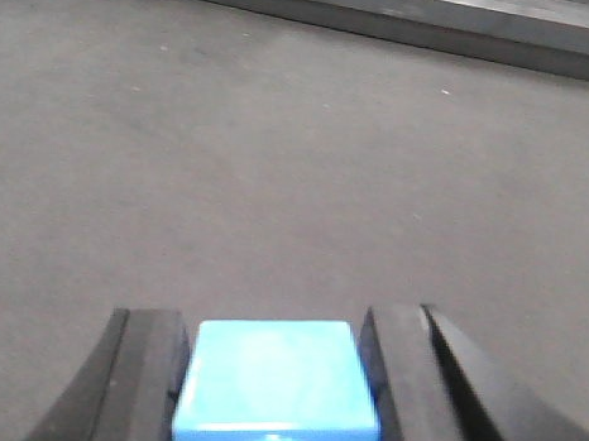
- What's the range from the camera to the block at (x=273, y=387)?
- Roughly 9.8 centimetres.
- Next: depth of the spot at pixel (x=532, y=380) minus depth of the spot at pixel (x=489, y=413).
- Roughly 44.5 centimetres.
